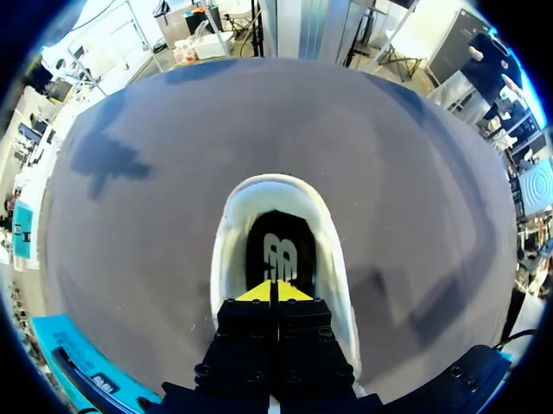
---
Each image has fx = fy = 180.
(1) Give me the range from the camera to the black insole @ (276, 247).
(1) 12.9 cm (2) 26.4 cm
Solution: (1)
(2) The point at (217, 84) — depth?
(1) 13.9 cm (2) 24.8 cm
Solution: (2)
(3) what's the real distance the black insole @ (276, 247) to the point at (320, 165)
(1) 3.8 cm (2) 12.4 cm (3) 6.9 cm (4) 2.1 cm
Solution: (2)
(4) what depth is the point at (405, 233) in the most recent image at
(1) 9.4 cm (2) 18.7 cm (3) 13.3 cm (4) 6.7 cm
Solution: (2)
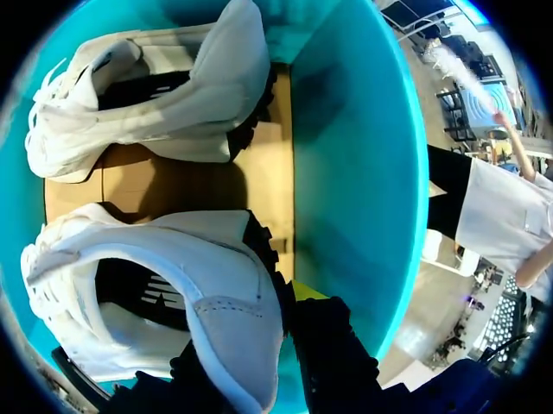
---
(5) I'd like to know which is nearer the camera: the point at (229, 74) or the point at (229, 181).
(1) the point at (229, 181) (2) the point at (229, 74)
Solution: (2)
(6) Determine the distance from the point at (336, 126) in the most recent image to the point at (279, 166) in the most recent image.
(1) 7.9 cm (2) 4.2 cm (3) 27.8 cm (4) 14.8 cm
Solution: (1)
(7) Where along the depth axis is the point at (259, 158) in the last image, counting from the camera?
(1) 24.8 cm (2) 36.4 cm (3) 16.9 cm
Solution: (3)
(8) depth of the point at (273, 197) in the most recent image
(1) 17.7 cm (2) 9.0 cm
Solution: (1)
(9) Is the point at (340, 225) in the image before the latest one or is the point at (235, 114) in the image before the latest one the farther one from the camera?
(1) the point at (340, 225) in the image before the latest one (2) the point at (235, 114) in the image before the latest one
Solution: (2)
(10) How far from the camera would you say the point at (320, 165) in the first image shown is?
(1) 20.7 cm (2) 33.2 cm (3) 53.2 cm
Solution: (1)
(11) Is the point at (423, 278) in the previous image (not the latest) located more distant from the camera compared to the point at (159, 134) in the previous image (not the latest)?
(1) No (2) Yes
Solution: (1)
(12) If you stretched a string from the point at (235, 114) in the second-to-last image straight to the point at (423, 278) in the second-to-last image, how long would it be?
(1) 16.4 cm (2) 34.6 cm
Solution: (2)
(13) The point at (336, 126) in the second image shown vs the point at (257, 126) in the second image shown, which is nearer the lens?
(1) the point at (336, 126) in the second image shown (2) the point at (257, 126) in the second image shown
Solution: (1)
